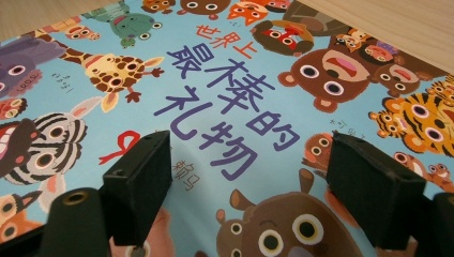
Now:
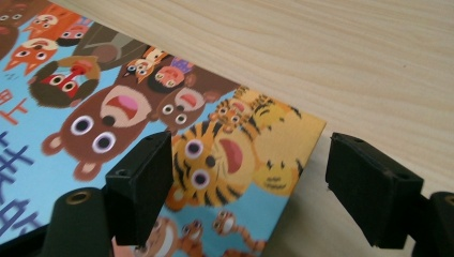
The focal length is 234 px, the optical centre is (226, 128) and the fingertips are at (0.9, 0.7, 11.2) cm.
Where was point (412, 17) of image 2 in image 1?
out of view
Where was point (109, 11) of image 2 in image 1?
out of view
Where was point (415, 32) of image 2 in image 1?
out of view
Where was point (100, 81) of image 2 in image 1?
[314, 43]
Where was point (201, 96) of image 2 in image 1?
[414, 74]
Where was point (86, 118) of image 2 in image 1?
[311, 67]
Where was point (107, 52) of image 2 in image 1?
[313, 23]
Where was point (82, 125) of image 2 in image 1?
[310, 72]
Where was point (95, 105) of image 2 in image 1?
[316, 60]
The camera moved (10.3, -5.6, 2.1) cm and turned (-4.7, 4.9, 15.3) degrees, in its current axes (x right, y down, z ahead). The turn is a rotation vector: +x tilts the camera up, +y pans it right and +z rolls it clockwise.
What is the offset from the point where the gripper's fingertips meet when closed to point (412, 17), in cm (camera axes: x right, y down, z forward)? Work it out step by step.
Same point in image 1: out of view, so can't triangulate
Depth ≈ 18.2 cm
Right of the camera = (x − centre x) × depth ÷ focal length = (412 − 226) × 18.2 ÷ 234 = 14.5 cm
Down from the camera = (y − centre y) × depth ÷ focal length = (17 − 128) × 18.2 ÷ 234 = -8.6 cm
From the fingertips = (right, down, depth) − fingertips = (14.5, -8.6, 18.2) − (0.9, 0.7, 11.2) = (13.6, -9.3, 7.0) cm
Between the fingers? no
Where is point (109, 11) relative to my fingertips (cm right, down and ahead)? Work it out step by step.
Same point in image 1: out of view, so can't triangulate
Depth ≈ 22.5 cm
Right of the camera ≈ -11.4 cm
Down from the camera ≈ -11.4 cm
From the fingertips = (right, down, depth) − fingertips = (-11.4, -11.4, 22.5) − (0.9, 0.7, 11.2) = (-12.3, -12.1, 11.3) cm
Between the fingers? no
